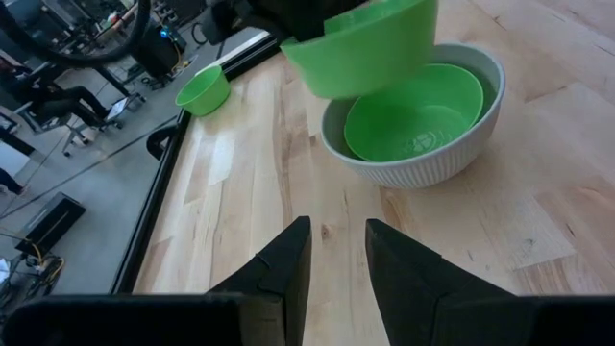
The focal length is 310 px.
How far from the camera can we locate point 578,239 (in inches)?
8.13

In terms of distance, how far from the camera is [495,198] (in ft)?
0.827

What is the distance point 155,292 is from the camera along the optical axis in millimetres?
369

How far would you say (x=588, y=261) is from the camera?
196mm

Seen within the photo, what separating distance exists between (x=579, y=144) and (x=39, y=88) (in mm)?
4070

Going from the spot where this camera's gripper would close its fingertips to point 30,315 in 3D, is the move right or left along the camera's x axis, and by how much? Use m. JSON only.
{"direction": "left", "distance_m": 0.042}

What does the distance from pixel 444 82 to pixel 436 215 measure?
0.418 feet

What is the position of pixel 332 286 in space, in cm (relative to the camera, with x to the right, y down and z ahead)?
(2.0, 9.4, 26.8)

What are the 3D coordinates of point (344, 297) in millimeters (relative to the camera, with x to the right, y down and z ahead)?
(29, 99, 256)

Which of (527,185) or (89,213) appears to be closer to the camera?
(527,185)

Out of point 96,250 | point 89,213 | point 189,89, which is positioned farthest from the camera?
point 89,213

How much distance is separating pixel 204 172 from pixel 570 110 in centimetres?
47.2

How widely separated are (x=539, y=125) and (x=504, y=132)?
1.10 inches

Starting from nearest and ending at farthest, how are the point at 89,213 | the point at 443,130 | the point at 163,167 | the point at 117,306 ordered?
the point at 117,306, the point at 443,130, the point at 163,167, the point at 89,213

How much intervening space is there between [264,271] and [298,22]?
242mm

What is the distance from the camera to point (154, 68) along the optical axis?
11.424 ft

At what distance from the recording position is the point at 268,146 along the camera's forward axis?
46.8 centimetres

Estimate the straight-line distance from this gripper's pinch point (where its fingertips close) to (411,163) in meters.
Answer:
0.139

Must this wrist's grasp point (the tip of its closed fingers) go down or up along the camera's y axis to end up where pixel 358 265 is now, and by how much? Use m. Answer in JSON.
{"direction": "down", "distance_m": 0.057}

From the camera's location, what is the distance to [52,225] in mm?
2580

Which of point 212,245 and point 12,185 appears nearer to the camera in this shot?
point 212,245

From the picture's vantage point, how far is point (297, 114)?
0.492 m

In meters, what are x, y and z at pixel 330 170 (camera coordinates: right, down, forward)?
(0.024, -0.009, 0.370)

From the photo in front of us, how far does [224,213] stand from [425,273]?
370 mm

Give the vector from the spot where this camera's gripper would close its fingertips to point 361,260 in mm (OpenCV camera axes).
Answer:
(35, 53, 162)

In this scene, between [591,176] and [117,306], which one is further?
[591,176]

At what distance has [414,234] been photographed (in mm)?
265
